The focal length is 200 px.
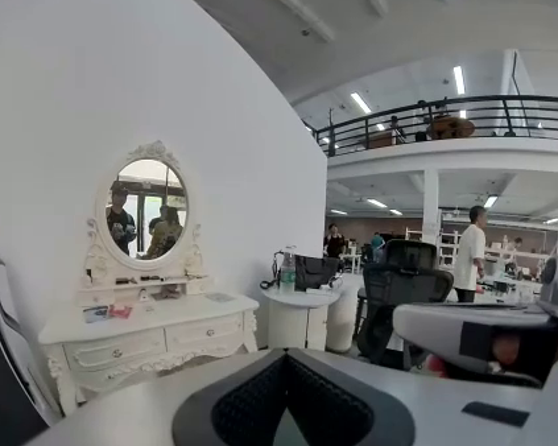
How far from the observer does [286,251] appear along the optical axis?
1.203 m

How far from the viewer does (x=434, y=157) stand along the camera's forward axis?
2910 millimetres

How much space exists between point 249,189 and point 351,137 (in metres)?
3.613

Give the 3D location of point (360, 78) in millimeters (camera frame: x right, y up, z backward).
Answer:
(1942, 3626, -4303)

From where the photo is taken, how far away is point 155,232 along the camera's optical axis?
1.038 m

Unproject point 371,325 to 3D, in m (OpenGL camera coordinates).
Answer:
(0.613, -0.662, -1.129)

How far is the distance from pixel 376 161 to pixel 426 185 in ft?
3.458

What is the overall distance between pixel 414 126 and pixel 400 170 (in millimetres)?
1178

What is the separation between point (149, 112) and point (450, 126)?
14.941 ft

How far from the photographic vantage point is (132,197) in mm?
954

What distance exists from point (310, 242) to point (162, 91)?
1.750m

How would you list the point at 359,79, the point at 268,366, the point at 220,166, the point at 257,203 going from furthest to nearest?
the point at 359,79, the point at 257,203, the point at 220,166, the point at 268,366

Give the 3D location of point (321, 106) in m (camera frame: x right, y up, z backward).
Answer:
(1.169, 3.379, -5.411)

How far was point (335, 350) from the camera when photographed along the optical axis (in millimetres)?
1662

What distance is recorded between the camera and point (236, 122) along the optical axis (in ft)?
4.563

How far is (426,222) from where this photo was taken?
289.1 cm

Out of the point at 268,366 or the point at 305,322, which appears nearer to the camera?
the point at 268,366

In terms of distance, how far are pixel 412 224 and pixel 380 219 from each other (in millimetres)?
1051

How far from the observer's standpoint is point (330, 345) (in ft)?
5.474

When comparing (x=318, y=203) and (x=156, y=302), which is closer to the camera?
(x=156, y=302)

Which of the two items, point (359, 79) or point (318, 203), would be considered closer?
point (318, 203)

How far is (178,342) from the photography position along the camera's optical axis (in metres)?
0.715

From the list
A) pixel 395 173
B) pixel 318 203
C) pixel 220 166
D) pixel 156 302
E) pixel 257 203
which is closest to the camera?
pixel 156 302
